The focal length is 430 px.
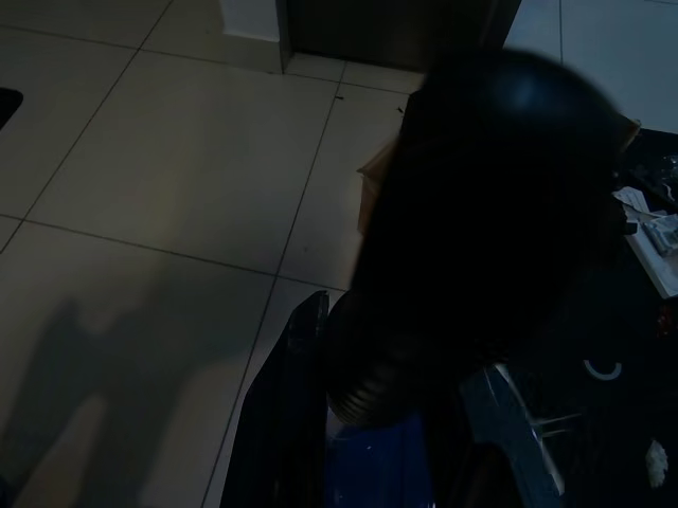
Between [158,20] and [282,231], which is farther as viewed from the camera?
[158,20]

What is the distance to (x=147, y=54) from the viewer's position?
1.069 metres

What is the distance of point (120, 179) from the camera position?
2.965 feet

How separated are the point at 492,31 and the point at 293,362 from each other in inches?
40.64

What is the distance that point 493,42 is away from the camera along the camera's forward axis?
93.4cm

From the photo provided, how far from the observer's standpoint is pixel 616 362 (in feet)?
2.333

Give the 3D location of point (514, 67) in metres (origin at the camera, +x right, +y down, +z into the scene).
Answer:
(0.026, -0.027, 0.062)

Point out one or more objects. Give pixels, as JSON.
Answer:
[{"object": "dustpan", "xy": [370, 472]}]

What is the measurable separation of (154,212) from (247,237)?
20.5 centimetres

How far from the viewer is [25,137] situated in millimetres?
952

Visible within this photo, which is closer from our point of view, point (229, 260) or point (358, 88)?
point (229, 260)

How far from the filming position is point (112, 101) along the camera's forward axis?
39.30 inches

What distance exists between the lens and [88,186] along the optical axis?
0.896 m

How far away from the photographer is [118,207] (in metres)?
0.877

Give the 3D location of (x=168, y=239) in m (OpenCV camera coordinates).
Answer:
(-0.344, -0.026, 0.852)

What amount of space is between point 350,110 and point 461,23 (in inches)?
11.86

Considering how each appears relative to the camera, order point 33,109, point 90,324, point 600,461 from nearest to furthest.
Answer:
point 600,461, point 90,324, point 33,109

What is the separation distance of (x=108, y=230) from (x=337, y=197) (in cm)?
47.3
